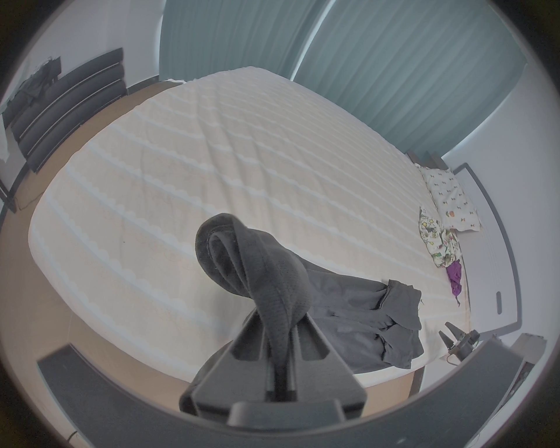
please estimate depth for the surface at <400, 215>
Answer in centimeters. 48.9 cm.
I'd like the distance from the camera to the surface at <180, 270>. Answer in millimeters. 186 mm.
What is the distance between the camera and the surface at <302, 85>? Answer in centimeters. 106.1 cm.
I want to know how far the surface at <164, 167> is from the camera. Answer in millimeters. 241 mm.
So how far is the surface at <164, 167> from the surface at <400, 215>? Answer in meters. 0.738 m.
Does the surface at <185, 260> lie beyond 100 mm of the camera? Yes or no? Yes.
